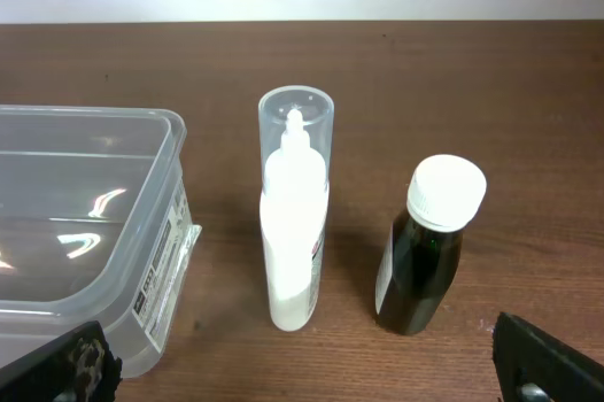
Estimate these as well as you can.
Q1. the container at pixel <294, 107> how wide
I need it in metres.
A1. 0.029

